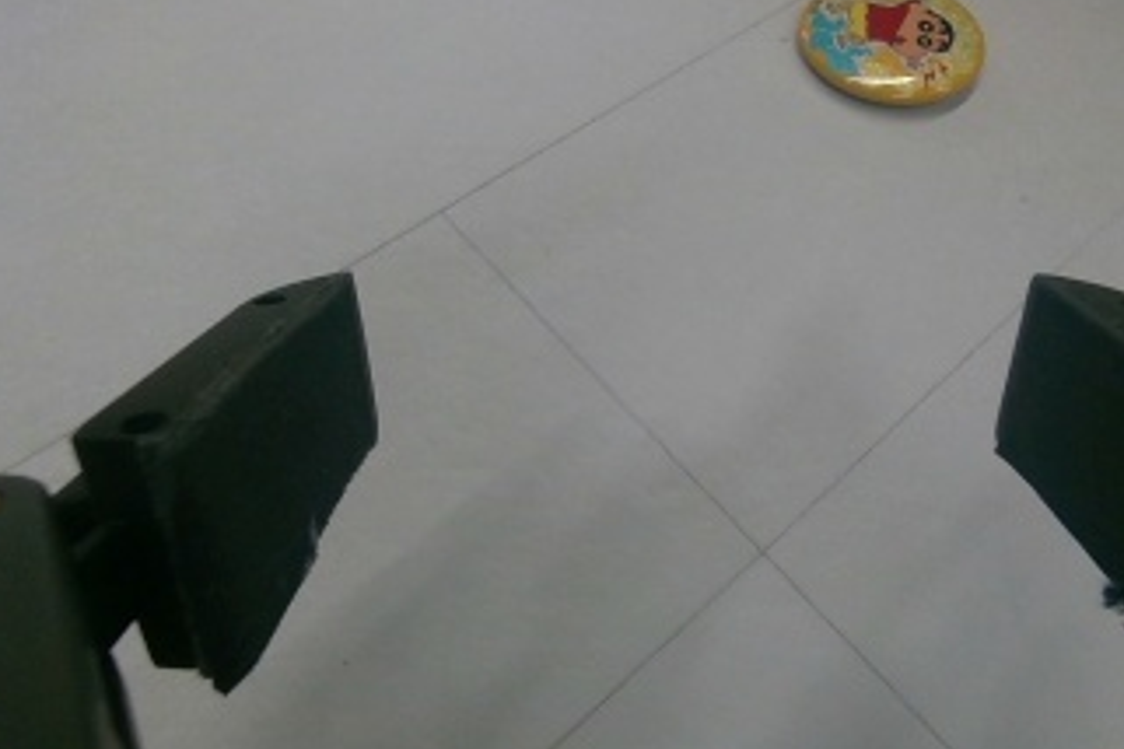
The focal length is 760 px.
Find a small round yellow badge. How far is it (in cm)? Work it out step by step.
Position in the image: (891, 43)
Edges: (800, 40), (982, 40)
Span in the image = 982 - 800 = 182 px
Real span ≈ 4.3 cm
Depth = focal length * real span / span in the image = 760 * 4.3 / 182 = 18.0 cm
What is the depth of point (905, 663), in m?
0.120
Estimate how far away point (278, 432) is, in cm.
7.5
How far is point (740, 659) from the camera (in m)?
0.119
